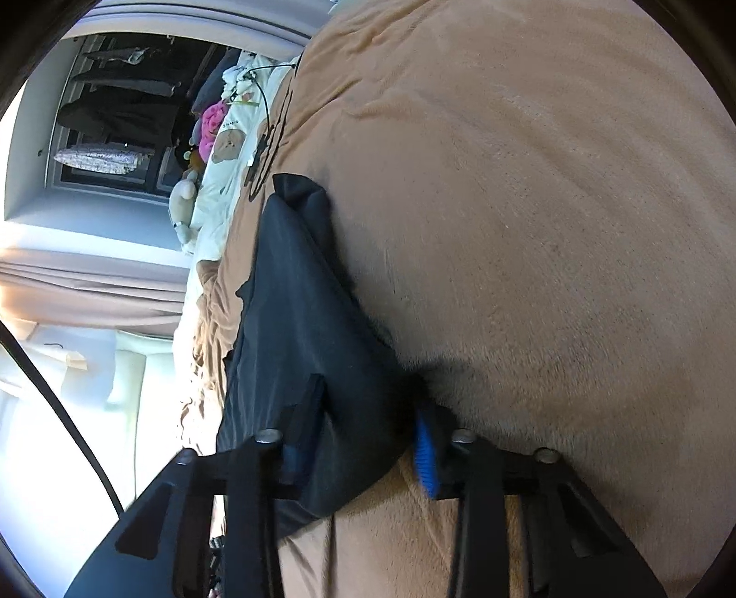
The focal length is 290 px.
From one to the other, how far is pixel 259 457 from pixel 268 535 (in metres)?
0.025

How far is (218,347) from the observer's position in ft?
2.180

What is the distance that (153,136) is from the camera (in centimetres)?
120.5

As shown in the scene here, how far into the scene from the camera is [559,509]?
0.040 metres

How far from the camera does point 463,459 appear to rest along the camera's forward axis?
6.3cm

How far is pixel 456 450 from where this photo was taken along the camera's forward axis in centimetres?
6.7

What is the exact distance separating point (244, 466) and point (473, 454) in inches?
2.29

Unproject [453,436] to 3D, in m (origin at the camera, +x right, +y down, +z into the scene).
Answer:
(0.024, 0.039, 0.072)

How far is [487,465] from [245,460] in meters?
0.061

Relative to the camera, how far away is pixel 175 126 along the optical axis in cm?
124.4

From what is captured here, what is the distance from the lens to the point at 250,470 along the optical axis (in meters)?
0.057

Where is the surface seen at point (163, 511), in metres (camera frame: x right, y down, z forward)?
(-0.049, 0.049, 0.040)

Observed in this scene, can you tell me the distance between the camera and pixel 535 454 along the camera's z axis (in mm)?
61

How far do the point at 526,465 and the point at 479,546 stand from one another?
30 mm

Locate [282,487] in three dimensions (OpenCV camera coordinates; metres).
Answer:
(-0.021, 0.047, 0.058)

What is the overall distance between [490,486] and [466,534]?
0.014m

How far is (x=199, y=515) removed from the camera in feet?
0.141

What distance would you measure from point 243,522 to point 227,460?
25 millimetres
